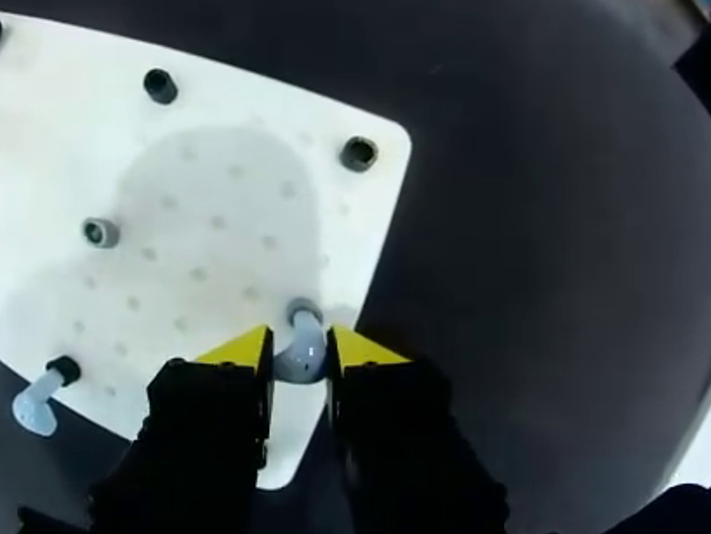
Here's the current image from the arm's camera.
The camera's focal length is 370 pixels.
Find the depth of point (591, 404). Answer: about 174 mm
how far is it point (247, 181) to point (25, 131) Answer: about 108 mm
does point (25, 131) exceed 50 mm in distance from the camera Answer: yes
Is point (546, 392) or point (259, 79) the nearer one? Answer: point (259, 79)
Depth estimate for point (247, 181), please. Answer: about 125 mm
